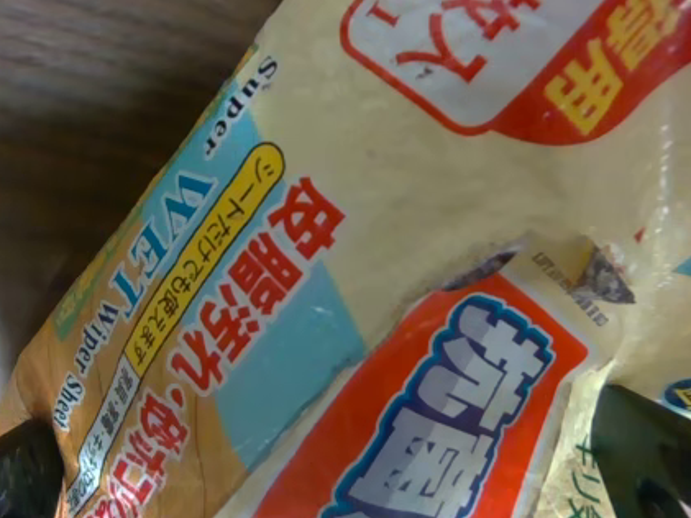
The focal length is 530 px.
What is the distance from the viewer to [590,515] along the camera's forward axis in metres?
0.091

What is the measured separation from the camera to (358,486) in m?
0.064

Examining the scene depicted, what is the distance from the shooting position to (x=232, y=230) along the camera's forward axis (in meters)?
0.068

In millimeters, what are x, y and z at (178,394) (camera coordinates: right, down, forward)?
(-23, 18, 70)

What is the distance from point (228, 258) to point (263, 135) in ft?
0.054

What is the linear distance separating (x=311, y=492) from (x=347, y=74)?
0.169ft

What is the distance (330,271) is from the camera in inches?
2.61

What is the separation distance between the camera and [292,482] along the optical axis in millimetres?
64

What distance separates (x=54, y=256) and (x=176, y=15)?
45 mm

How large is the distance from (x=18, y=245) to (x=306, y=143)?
0.182 feet

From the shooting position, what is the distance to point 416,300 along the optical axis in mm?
66

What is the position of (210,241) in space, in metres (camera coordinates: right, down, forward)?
(-0.018, -0.002, 0.069)

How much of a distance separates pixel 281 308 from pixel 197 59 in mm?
43

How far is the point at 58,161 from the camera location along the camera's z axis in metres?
0.083

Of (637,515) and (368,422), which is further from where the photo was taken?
(637,515)

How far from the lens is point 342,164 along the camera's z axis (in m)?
0.066

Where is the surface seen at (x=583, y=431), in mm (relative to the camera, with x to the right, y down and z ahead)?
(39, 28, 90)

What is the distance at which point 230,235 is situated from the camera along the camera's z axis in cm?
6.8
